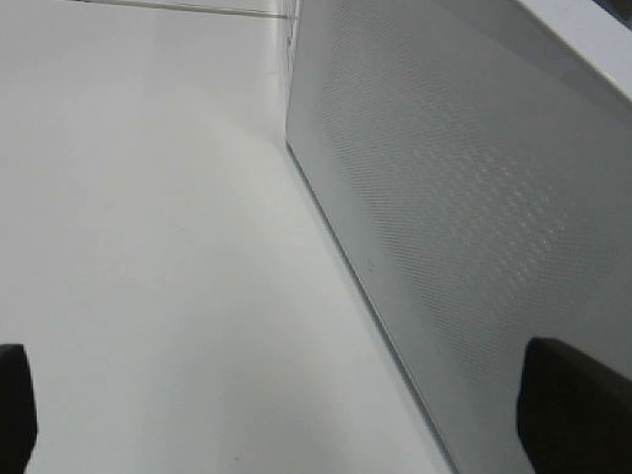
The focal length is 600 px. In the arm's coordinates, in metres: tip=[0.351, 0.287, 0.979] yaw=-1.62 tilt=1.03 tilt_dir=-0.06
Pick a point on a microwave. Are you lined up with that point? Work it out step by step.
Microwave: pixel (479, 244)
Where the gripper would land if it went straight down: below the picture
Offset right in the picture ≈ 0.104 m
Offset up in the picture ≈ 0.129 m
Picture right, in the arm's axes = (cos(yaw), sin(yaw)) = (cos(-1.62), sin(-1.62)) = (-0.049, -0.999)
Picture up, in the arm's axes = (-sin(yaw), cos(yaw)) = (0.999, -0.049)
Move = offset right × picture right + offset up × picture up = 0.104 × (-0.049, -0.999) + 0.129 × (0.999, -0.049) = (0.124, -0.110) m
New position = tip + move = (0.351, 0.287) + (0.124, -0.110) = (0.475, 0.177) m
Distance to move = √(0.124² + (-0.110)²) = 0.166 m
Lined up (within 0.02 m)? 0.166 ≥ 0.02, so no
